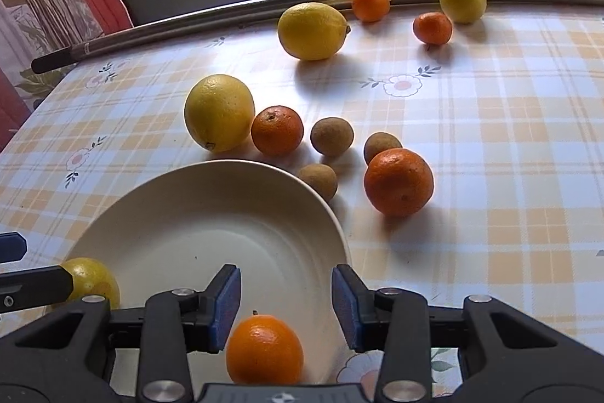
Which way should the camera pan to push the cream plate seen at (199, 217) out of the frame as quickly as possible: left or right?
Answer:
Right.
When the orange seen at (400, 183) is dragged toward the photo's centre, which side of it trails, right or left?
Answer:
Right.
